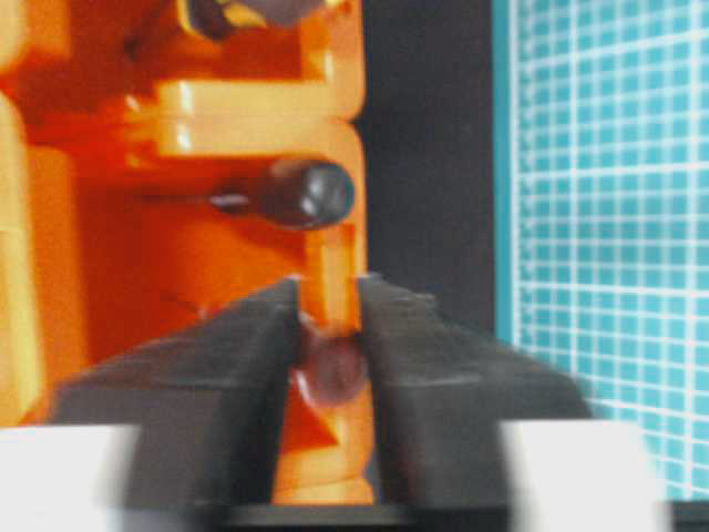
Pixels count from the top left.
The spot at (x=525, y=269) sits 339 mm from the camera.
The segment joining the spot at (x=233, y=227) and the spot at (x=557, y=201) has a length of 149 mm.
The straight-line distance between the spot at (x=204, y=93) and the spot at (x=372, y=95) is 218 mm.
